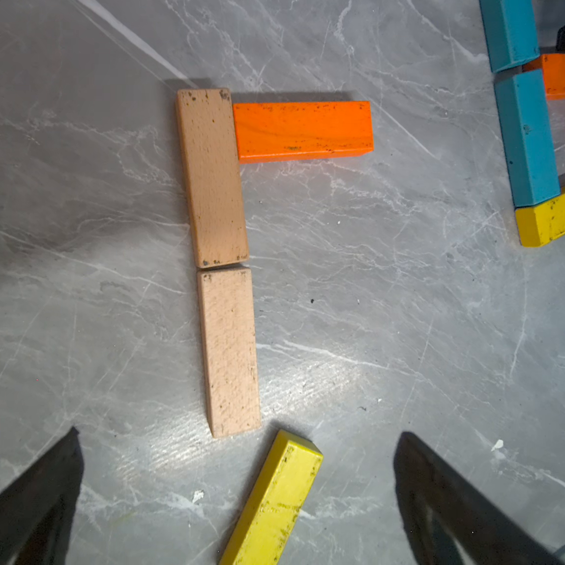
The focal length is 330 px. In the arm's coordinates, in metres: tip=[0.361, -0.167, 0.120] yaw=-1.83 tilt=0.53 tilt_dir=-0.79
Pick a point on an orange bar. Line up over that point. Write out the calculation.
Orange bar: pixel (304, 130)
Going straight down, the gripper lands at: (191, 352)
Error right in the image ≈ 0.063 m
Error up in the image ≈ 0.121 m
Image right, in the arm's axes = (cos(yaw), sin(yaw)) = (cos(-1.83), sin(-1.83)) = (-0.256, -0.967)
Image up, in the arm's axes = (-sin(yaw), cos(yaw)) = (0.967, -0.256)
Move = error right × image right + error up × image up = 0.063 × (-0.256, -0.967) + 0.121 × (0.967, -0.256) = (0.101, -0.092) m
Goal = tip + move = (0.361, -0.167) + (0.101, -0.092) = (0.462, -0.259) m
Distance to move = √(0.101² + (-0.092)²) = 0.137 m
Lined up to begin with (within 0.02 m)? 0.137 ≥ 0.02, so no
